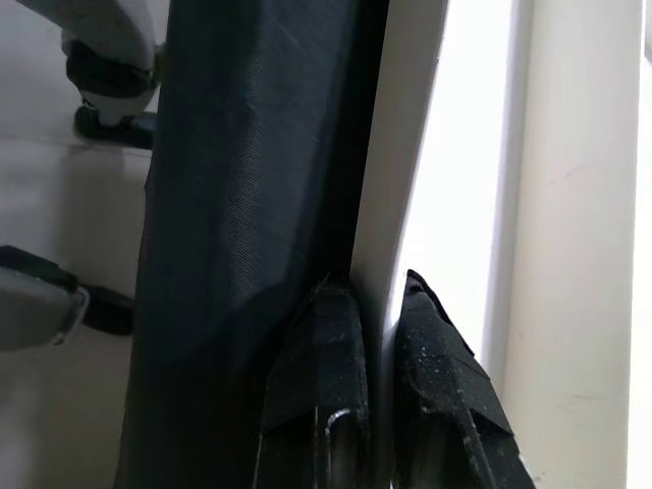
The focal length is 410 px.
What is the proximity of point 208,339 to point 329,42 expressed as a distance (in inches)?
3.08

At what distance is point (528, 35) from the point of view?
0.181 m

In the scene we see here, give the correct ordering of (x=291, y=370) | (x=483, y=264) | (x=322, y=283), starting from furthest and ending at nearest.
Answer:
(x=483, y=264) → (x=322, y=283) → (x=291, y=370)

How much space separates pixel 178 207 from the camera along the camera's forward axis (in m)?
0.092

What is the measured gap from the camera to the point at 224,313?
0.089 m

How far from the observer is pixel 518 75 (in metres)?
0.180

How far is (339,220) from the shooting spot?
104mm

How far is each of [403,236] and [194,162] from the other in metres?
0.049

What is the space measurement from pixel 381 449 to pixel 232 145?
69mm

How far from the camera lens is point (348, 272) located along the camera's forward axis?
10.2cm

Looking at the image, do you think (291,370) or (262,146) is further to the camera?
(262,146)

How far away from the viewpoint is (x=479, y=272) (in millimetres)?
163

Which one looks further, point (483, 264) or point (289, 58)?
point (483, 264)

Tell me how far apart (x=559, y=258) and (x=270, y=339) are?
129 millimetres

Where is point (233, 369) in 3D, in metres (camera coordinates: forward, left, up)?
(0.088, 0.020, -0.028)

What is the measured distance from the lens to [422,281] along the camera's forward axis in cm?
8.7

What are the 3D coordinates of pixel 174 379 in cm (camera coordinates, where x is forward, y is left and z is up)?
(8.9, 3.3, -3.0)

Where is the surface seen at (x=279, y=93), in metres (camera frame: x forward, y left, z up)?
(0.099, 0.011, 0.035)

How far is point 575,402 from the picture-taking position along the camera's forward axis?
0.149 m

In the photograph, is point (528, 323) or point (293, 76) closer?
point (293, 76)

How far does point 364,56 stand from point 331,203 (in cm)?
4.1

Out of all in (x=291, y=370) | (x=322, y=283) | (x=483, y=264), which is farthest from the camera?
(x=483, y=264)

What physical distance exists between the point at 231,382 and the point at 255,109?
0.061m
